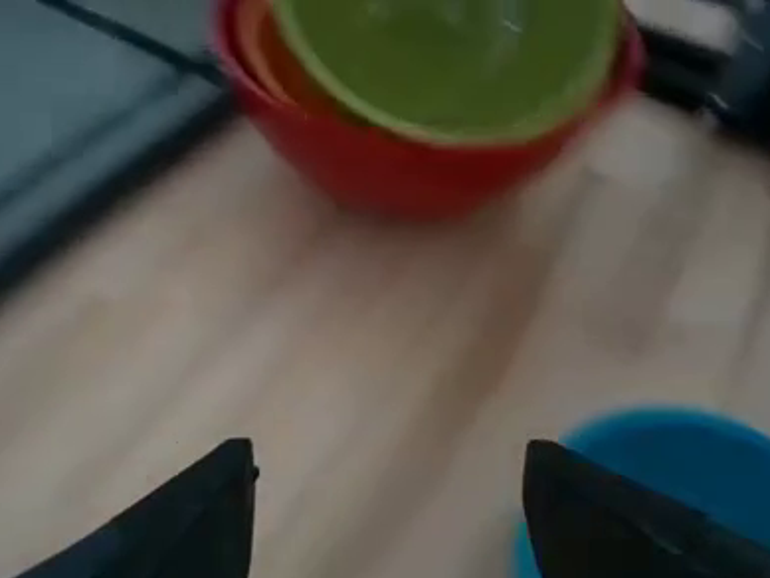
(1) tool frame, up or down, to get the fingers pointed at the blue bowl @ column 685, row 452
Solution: down
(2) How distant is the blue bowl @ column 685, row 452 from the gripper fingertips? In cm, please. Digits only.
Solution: 24.0
